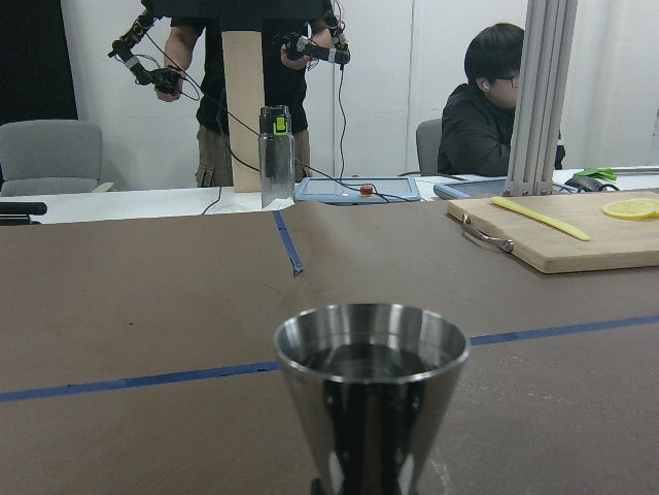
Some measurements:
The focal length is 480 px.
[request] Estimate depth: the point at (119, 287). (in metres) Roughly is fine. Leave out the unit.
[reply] 0.44
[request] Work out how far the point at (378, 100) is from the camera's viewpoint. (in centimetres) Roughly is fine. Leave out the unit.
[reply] 260
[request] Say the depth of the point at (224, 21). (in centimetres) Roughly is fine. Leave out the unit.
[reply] 115
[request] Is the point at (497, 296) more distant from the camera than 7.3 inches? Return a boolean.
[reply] True
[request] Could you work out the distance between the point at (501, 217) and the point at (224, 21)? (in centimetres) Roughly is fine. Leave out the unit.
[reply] 89
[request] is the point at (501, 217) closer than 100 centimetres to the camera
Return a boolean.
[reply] True
